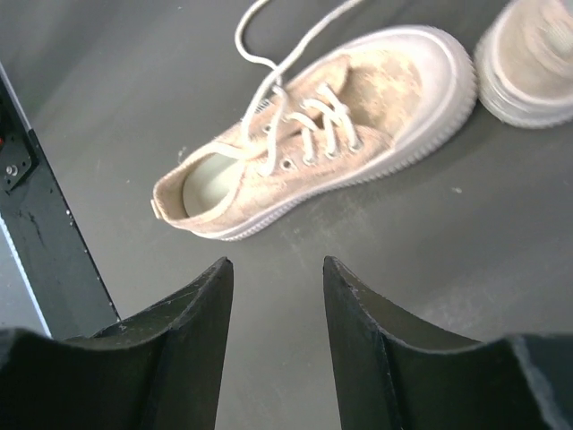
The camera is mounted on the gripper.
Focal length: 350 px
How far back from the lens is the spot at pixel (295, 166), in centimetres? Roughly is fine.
around 24 centimetres
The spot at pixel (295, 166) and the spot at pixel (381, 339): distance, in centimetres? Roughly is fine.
around 18 centimetres
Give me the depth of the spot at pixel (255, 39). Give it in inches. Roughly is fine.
around 13 inches
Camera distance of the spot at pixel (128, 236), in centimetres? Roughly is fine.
around 39 centimetres
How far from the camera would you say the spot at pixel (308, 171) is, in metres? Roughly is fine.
around 0.24 metres
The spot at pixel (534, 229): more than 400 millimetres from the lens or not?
no
